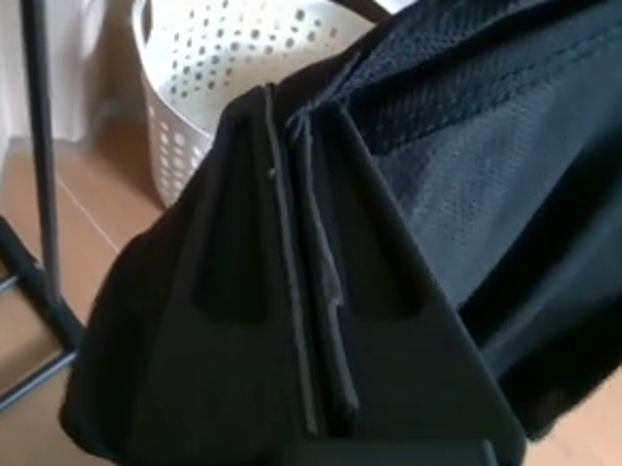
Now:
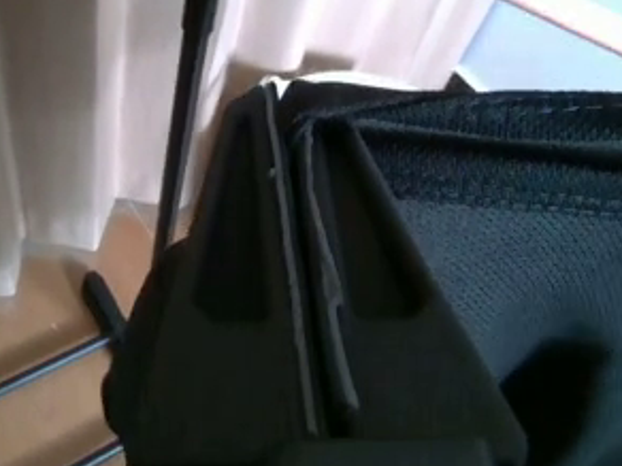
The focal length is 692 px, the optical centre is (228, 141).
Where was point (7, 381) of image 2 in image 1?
out of view
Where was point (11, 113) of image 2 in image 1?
out of view
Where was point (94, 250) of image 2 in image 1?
out of view
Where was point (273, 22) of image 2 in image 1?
out of view
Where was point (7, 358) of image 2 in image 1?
out of view
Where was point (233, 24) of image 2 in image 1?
out of view
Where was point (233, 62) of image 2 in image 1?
out of view
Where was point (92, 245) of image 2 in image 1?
out of view
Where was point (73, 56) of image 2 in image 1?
out of view
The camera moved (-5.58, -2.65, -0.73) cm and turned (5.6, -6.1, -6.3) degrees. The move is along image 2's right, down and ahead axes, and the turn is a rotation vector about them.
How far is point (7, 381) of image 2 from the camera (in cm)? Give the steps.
Match in image 1: out of view, so can't triangulate
Depth ~ 106.4 cm
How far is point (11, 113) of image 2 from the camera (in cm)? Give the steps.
Match in image 1: out of view, so can't triangulate
Depth ~ 97.5 cm
